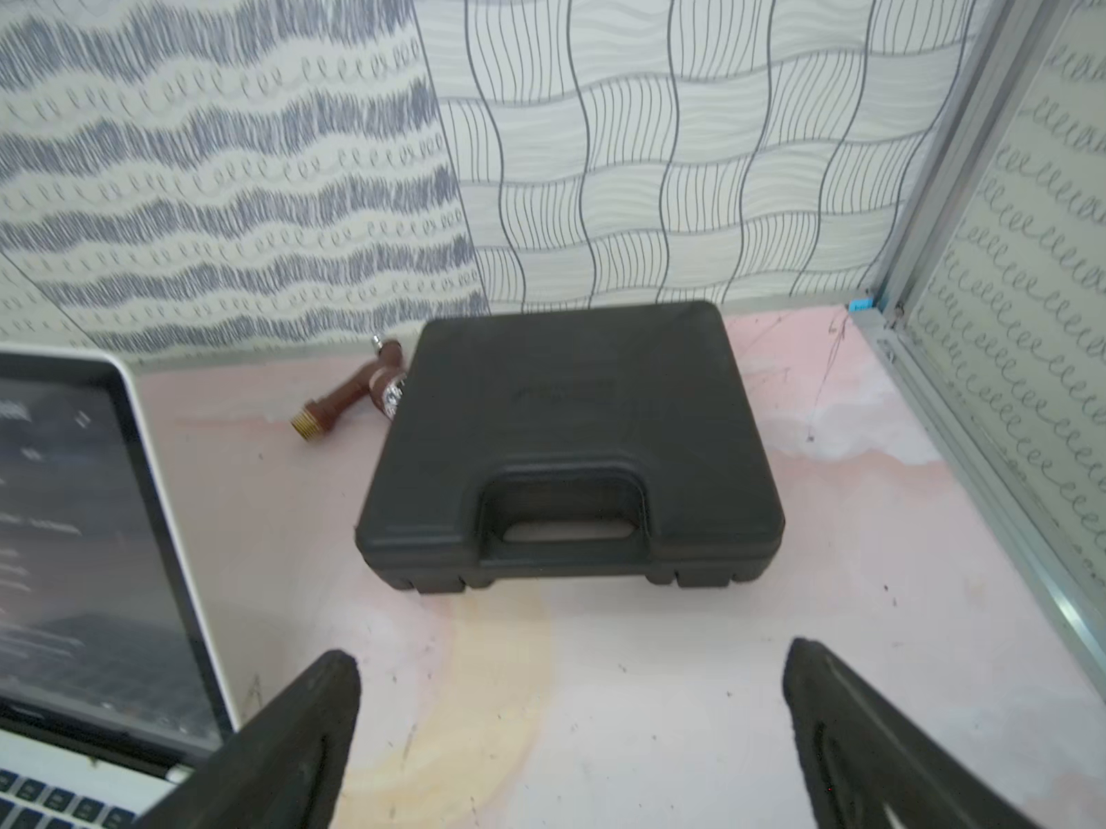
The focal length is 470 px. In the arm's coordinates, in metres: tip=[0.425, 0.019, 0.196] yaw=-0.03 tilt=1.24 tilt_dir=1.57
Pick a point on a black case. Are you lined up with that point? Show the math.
Black case: pixel (571, 436)
Where the gripper would land if it went straight down: (603, 798)
Error right in the picture: about -0.009 m
Error up in the picture: about 0.149 m
Picture right, in the arm's axes = (cos(yaw), sin(yaw)) = (cos(-0.03), sin(-0.03)) = (1.000, -0.030)
Picture up, in the arm's axes = (-sin(yaw), cos(yaw)) = (0.030, 1.000)
Move = error right * picture right + error up * picture up = -0.009 * (1.000, -0.030) + 0.149 * (0.030, 1.000) = (-0.005, 0.149) m
New position = tip + move = (0.425, 0.019) + (-0.005, 0.149) = (0.420, 0.168) m
Length of the move = sqrt((-0.005)^2 + 0.149^2) = 0.149 m
Lined up (within 0.02 m)? 0.149 >= 0.02, so no
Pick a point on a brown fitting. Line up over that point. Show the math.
Brown fitting: pixel (353, 392)
Where the gripper would land if it went straight down: (603, 798)
Error right in the picture: about -0.192 m
Error up in the picture: about 0.243 m
Picture right, in the arm's axes = (cos(yaw), sin(yaw)) = (cos(-0.03), sin(-0.03)) = (1.000, -0.030)
Picture up, in the arm's axes = (-sin(yaw), cos(yaw)) = (0.030, 1.000)
Move = error right * picture right + error up * picture up = -0.192 * (1.000, -0.030) + 0.243 * (0.030, 1.000) = (-0.185, 0.249) m
New position = tip + move = (0.425, 0.019) + (-0.185, 0.249) = (0.240, 0.268) m
Length of the move = sqrt((-0.185)^2 + 0.249^2) = 0.310 m
Lined up before moving (within 0.02 m)? 0.310 >= 0.02, so no
